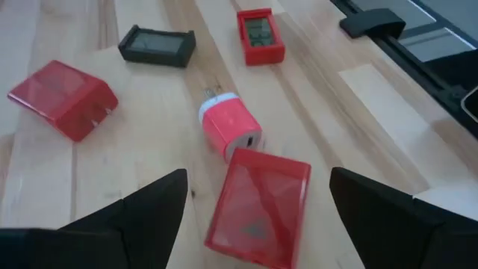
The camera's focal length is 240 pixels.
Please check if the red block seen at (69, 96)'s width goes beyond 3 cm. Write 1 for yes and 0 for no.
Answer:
1
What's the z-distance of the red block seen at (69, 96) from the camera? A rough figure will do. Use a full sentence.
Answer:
The distance from the camera to the red block seen at (69, 96) is 17 cm.
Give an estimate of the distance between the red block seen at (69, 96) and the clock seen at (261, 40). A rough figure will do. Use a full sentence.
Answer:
The Euclidean distance from the red block seen at (69, 96) to the clock seen at (261, 40) measures 16 cm.
